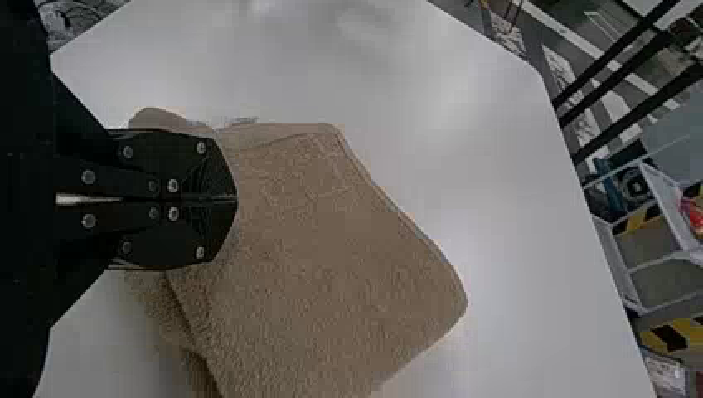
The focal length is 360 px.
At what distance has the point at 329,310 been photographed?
24.0 centimetres

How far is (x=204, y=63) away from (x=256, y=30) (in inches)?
3.81

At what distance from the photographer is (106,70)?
0.29m

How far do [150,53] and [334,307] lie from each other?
0.914 feet

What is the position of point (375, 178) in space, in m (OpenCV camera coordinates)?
(0.018, -0.019, 0.354)

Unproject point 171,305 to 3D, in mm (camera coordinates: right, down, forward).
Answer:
(-110, 65, 213)

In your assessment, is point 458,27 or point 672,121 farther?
point 672,121

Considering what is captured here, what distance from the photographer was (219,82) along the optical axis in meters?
0.34

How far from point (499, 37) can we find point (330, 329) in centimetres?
382.1

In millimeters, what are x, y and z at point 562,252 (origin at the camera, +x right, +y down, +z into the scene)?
(240, 65, 418)

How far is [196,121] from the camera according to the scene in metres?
0.30

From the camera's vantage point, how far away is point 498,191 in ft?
1.42

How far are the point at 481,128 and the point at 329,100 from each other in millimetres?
232

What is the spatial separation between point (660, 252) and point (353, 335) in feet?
7.35

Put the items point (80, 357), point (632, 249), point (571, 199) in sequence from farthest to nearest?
1. point (632, 249)
2. point (571, 199)
3. point (80, 357)

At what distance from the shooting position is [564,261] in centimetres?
40.9

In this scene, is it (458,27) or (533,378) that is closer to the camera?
(533,378)

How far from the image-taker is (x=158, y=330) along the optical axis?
8.29 inches

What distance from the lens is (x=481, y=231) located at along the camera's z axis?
14.84 inches

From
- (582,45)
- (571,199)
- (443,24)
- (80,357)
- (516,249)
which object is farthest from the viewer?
(582,45)

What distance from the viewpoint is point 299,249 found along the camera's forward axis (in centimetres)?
25.8

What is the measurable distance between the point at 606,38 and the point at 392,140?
6.23 metres

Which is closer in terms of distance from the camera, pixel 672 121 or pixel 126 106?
pixel 126 106
